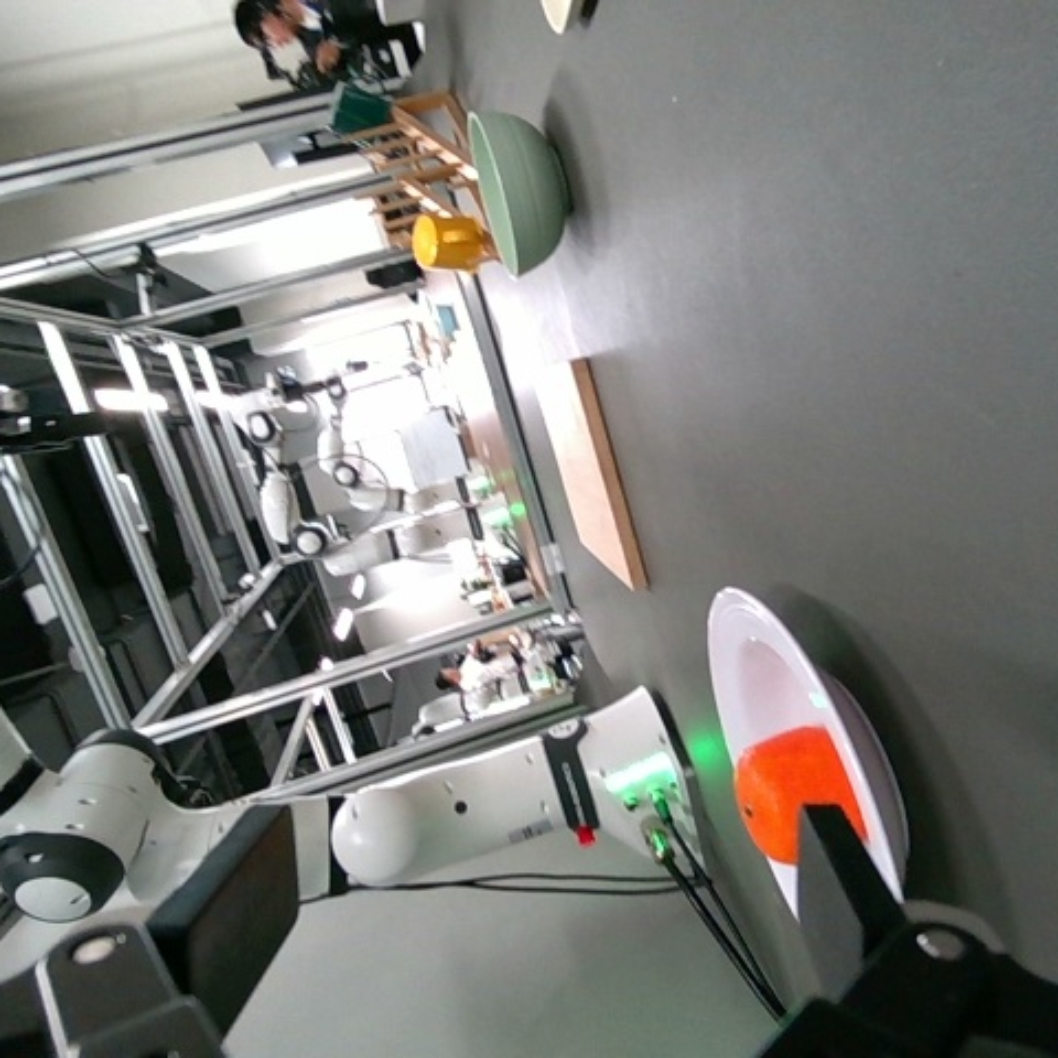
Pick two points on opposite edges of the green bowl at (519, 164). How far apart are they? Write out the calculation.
Physical size ~ 11.7 cm
Edges: (508, 113), (539, 264)
Size in pixels = sqrt((539 - 508)**2 + (264 - 113)**2) = 154 px
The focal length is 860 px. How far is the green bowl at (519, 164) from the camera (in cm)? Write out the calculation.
Depth = focal length * physical size / size in pixels = 860 * 11.7 / 154 = 65.3 cm
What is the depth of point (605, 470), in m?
0.84
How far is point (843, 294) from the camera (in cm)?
30.8
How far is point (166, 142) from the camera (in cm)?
142.4
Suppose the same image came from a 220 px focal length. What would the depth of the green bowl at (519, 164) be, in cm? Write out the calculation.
Depth = focal length * physical size / size in pixels = 220 * 11.7 / 154 = 16.7 cm
